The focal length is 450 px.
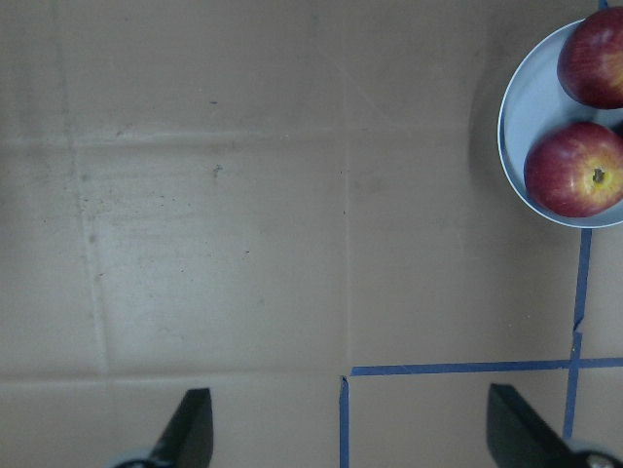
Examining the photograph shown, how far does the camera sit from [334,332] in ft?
1.485

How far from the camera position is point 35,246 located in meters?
0.432

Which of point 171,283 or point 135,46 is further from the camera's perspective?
point 171,283

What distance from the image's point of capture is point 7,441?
473mm

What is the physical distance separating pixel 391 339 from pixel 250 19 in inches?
12.97

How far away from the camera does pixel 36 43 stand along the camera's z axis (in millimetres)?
397

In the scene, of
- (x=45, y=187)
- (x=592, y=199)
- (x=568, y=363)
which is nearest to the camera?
(x=592, y=199)

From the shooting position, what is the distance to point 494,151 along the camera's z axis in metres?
0.420

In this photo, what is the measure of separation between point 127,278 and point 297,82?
249 millimetres

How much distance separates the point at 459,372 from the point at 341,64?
1.068ft

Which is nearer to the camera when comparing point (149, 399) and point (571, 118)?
point (571, 118)

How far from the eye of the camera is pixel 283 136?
415mm

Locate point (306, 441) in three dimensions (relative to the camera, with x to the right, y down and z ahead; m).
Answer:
(-0.012, 0.222, 0.476)

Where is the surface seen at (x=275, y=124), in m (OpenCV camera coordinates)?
(-0.038, -0.098, 0.413)

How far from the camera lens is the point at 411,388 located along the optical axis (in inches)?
18.31

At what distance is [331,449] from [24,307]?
0.345m

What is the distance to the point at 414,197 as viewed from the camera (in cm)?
42.7

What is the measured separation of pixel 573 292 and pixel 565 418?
14.0 centimetres

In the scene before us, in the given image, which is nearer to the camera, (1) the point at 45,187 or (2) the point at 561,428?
(1) the point at 45,187

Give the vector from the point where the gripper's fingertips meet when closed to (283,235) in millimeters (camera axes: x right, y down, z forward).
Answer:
(-43, -56, 273)

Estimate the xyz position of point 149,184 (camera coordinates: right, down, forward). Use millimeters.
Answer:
(-158, -43, 422)

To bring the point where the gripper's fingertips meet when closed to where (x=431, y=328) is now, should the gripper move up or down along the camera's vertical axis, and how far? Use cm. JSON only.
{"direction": "down", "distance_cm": 3.8}

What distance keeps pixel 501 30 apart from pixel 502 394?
36.4cm

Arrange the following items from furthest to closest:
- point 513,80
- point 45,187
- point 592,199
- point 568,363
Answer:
1. point 568,363
2. point 45,187
3. point 513,80
4. point 592,199

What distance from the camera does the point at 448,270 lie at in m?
0.441

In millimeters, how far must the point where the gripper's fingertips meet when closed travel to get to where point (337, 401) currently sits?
329

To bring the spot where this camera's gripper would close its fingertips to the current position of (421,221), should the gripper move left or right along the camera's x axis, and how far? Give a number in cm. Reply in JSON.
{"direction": "right", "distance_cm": 8.9}
